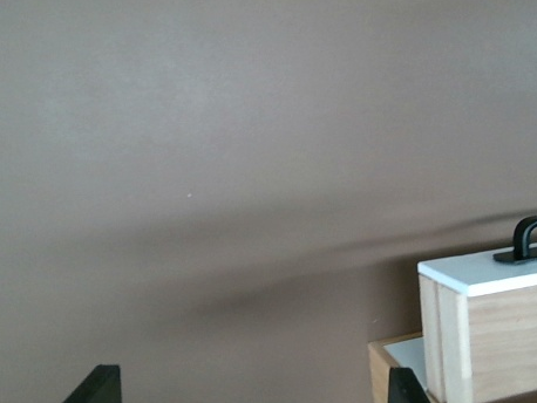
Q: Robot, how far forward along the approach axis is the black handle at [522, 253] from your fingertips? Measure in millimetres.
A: about 241 millimetres
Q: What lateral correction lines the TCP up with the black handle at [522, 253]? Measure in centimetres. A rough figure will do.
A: right by 22 centimetres
